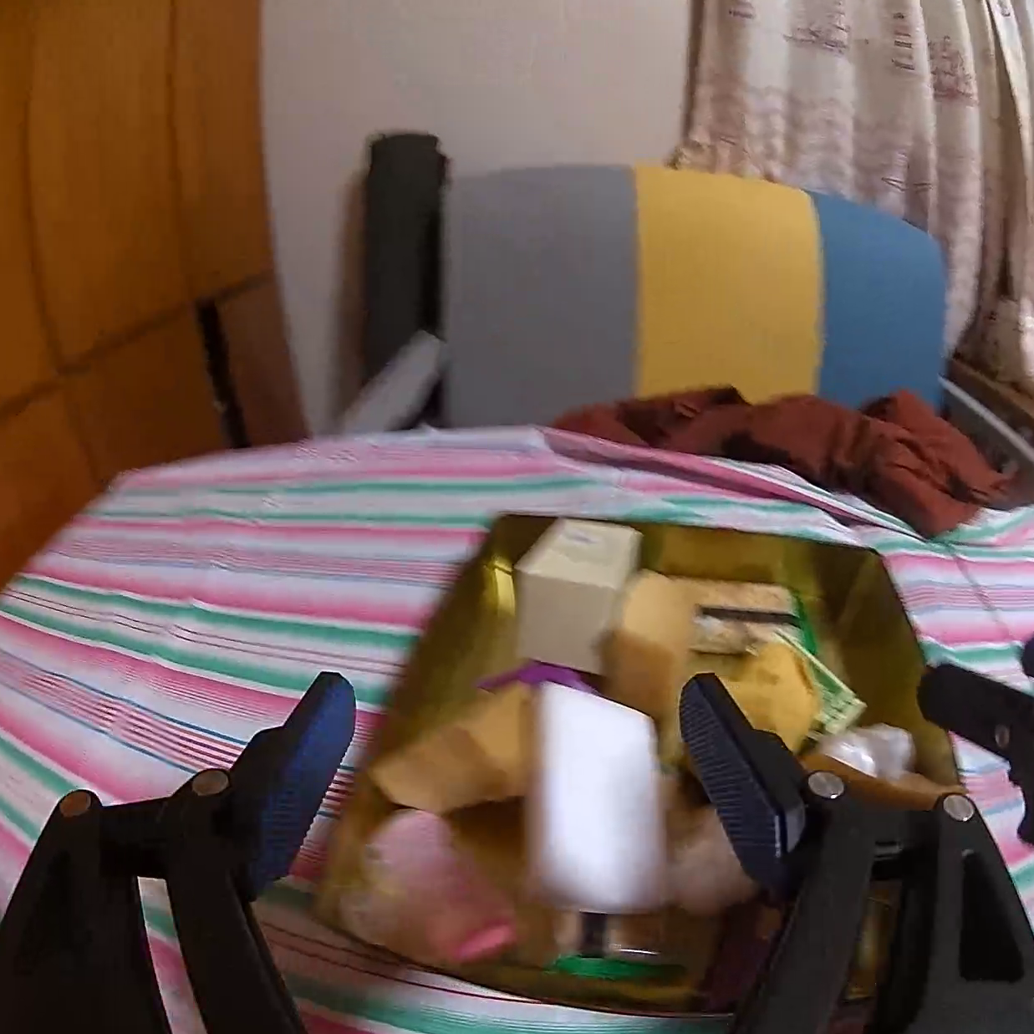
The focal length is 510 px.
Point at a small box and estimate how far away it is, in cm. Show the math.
Pixel: (571, 578)
Edge pixels: (515, 578), (619, 602)
Span in the image = √((619 - 515)² + (602 - 578)²) = 107 px
Real span ≈ 5.3 cm
Distance from the camera = focal length × real span / span in the image = 510 × 5.3 / 107 = 25.3 cm
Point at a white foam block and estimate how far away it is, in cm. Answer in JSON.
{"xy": [594, 796], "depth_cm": 17.1}
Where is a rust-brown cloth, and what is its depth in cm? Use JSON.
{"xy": [892, 453], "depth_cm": 39.4}
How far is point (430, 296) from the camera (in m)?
0.989
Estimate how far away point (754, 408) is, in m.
0.524
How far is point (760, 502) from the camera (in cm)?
42.4
